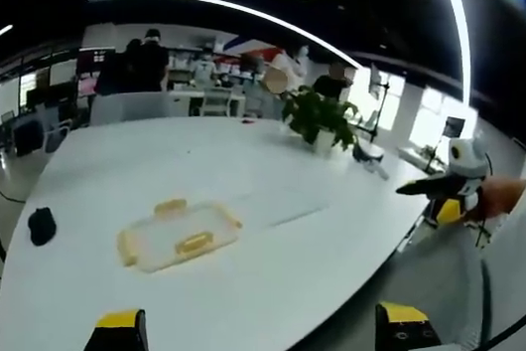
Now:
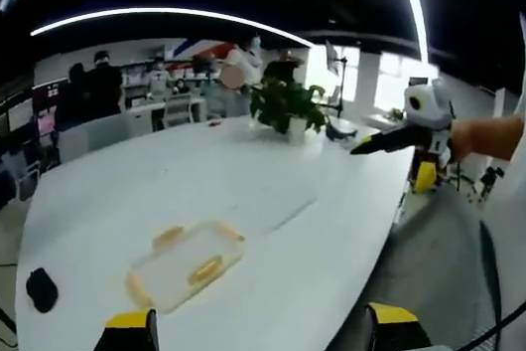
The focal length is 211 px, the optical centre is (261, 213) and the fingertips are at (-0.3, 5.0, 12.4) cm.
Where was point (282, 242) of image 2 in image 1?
[278, 237]
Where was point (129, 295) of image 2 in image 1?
[118, 249]
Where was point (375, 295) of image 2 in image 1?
[358, 311]
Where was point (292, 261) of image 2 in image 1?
[283, 256]
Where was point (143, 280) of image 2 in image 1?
[135, 239]
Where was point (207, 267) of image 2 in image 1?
[196, 240]
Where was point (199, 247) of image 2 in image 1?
[197, 223]
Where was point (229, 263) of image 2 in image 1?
[222, 244]
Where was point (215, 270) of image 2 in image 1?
[204, 246]
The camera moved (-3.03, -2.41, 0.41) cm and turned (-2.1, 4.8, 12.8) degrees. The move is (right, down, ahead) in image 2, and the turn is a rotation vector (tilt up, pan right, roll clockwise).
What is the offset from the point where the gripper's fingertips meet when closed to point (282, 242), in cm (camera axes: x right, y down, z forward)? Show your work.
In image 1: (278, 237)
Lens distortion: small
Without the rotation = (278, 237) rotated by (2.1, -4.8, -12.8) degrees = (264, 227)
Shift in x = 264 − 282 = -18 px
Pixels from centre = 264 − 261 = 3 px
Depth = (focal length × move right − pixels from centre × move ahead) / shift = (211 × (-3.03) − 3 × 0.41) / (-18) = (-639.33 − 1.23) / (-18) = -640.56 / (-18) = 35.6 cm
Right of the camera = (x − centre x) × depth / focal length = (282 − 261) × 35.6 / 211 = 3.5 cm
Down from the camera = (y − centre y) × depth / focal length = (242 − 213) × 35.6 / 211 = 4.9 cm
Offset = (right, down, depth) − fingertips = (3.5, 4.9, 35.6) − (-0.3, 5.0, 12.4) = (3.8, -0.1, 23.2) cm
Would the fingertips close on that exact spot? no
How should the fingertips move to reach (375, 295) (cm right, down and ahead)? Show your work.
In image 1: (358, 311)
Lens distortion: too large to triangulate
Depth ≈ 28.7 cm
Right of the camera ≈ 18.5 cm
Down from the camera ≈ 13.3 cm
Offset = (right, down, depth) − fingertips = (18.5, 13.3, 28.7) − (-0.3, 5.0, 12.4) = (18.8, 8.3, 16.3) cm
Would the fingertips close on that exact spot? no
